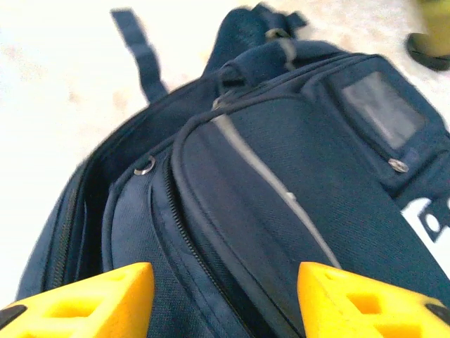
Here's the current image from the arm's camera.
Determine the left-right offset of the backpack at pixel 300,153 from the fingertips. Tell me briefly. Around 4.9 centimetres right.
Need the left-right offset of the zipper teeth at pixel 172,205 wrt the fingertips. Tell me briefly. Roughly 2.6 centimetres left for the zipper teeth at pixel 172,205.
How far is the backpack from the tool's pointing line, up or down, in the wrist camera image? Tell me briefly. It's 0.5 centimetres up.
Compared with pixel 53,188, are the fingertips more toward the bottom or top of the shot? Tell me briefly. The fingertips are closer to the bottom edge than pixel 53,188.
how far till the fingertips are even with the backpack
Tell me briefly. It's 9.9 centimetres.
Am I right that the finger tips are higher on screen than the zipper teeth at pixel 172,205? No.
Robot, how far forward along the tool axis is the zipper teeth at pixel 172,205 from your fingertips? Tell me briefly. I'd say 4.7 centimetres.
